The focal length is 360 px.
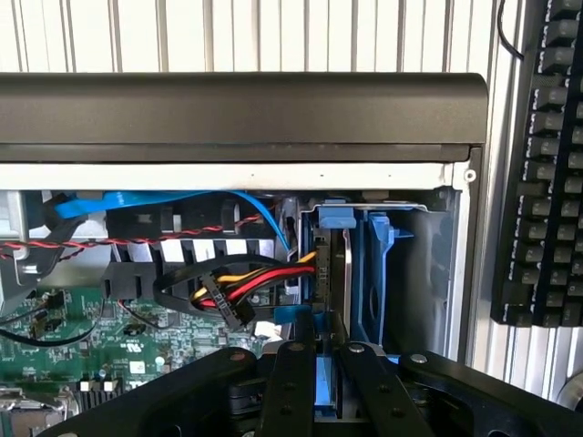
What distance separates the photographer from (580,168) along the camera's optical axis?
11.02 inches

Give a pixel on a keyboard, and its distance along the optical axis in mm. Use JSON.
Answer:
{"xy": [546, 165], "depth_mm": 279}

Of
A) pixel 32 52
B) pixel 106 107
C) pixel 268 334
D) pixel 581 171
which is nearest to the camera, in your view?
pixel 106 107

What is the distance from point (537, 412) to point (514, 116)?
0.303 m

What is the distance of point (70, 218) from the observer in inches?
7.46

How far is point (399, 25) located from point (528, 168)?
6.30 inches

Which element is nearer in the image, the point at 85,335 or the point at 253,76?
the point at 253,76

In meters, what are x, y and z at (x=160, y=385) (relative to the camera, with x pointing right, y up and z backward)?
(-0.031, -0.039, -0.085)

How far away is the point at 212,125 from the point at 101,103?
4.6 cm

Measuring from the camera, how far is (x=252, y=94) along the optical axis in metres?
0.144

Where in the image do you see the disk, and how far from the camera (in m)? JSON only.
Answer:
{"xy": [332, 264], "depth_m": 0.172}

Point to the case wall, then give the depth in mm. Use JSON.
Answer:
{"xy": [236, 114], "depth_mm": 144}

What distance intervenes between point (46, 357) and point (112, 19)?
306 millimetres

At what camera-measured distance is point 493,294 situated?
0.323 m

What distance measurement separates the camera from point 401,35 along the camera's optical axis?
0.988 feet

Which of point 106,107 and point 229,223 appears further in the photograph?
point 229,223

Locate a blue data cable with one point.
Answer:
(267,211)

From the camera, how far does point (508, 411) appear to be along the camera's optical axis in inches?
3.07

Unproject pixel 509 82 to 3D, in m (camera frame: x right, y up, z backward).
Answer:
(0.189, 0.121, -0.306)

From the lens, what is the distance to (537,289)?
30.1 cm

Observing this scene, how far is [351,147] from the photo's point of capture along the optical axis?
0.147m
